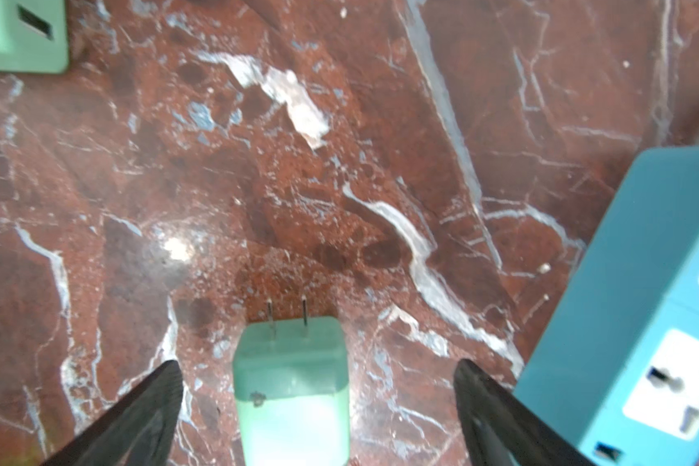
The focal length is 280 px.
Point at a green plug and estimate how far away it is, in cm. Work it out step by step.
Location: (292, 393)
Endpoints: (233, 382), (349, 381)
Apparent size = sqrt((349 - 233)^2 + (382 - 381)^2) = 116 px
Physical size ≈ 4.2 cm
Distance = focal length * physical size / apparent size = 280 * 4.2 / 116 = 10.1 cm
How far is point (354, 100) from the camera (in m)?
0.109
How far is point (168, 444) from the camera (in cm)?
9.0
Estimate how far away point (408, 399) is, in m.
0.129
